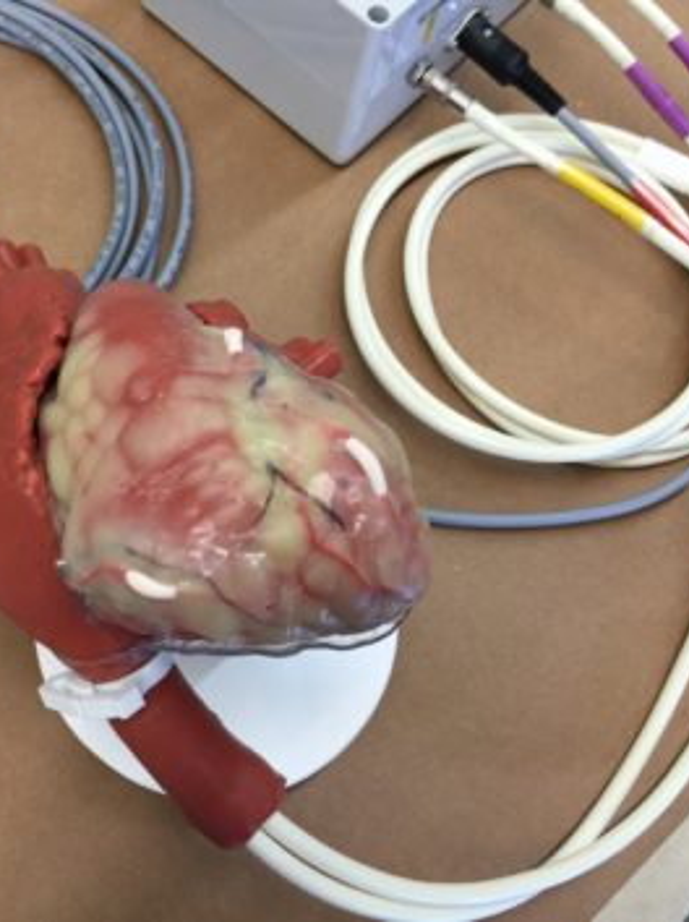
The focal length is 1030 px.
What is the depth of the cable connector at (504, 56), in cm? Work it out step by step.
Edges: (462, 22), (561, 112)
Physical size ≈ 5.4 cm
Size in the image = sqrt((561 - 462)^2 + (112 - 22)^2) = 134 px
Distance = focal length * physical size / size in the image = 1030 * 5.4 / 134 = 41.5 cm
